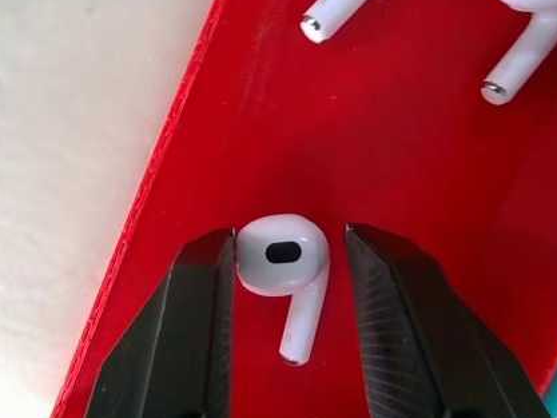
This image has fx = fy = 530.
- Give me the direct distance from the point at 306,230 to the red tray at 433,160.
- About 1.3 inches apart.
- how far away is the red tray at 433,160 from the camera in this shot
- Roughly 4.4 inches.
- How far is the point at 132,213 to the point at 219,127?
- roughly 1.0 inches
